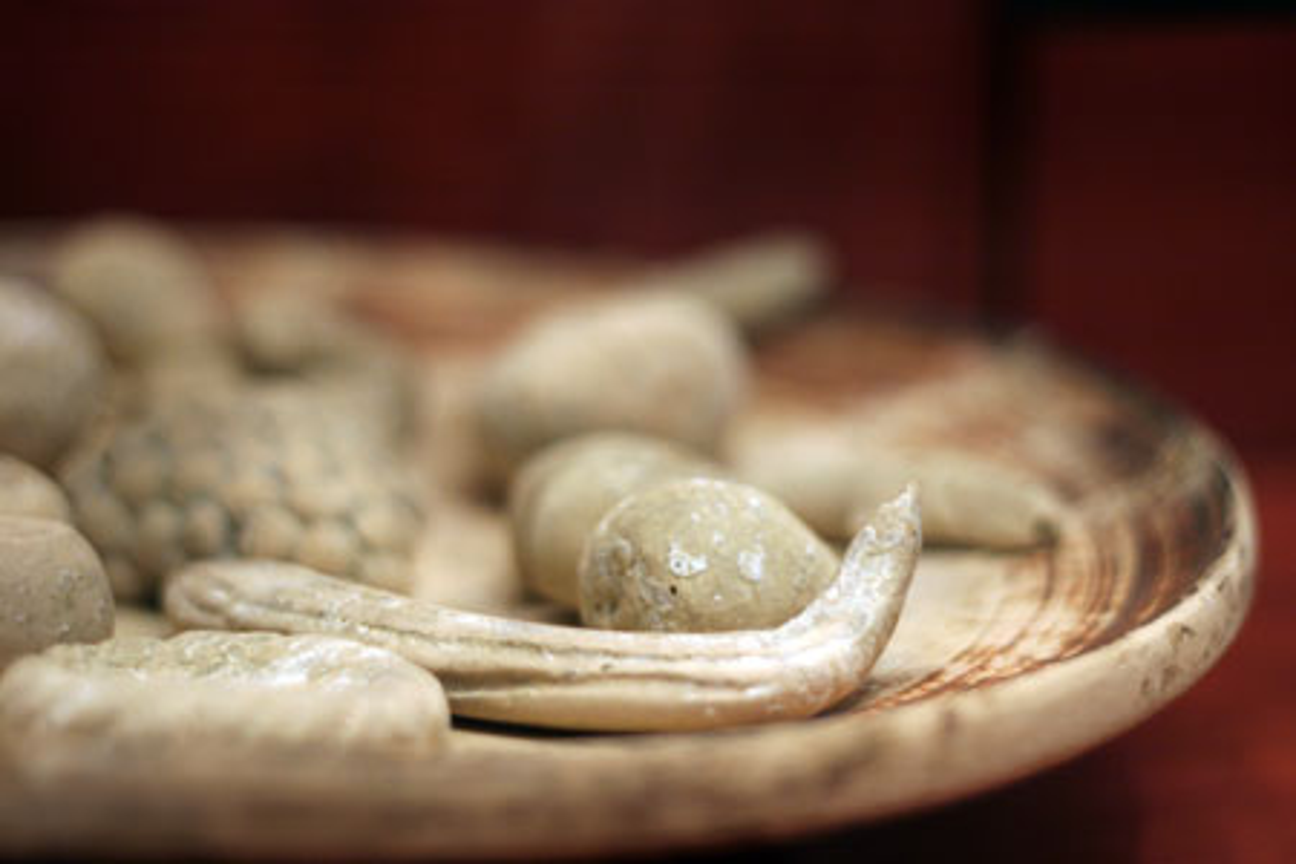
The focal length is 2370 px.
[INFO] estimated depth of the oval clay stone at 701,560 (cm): 36
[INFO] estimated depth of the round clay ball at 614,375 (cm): 48
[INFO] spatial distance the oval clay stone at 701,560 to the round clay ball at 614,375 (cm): 12
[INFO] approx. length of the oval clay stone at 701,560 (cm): 4
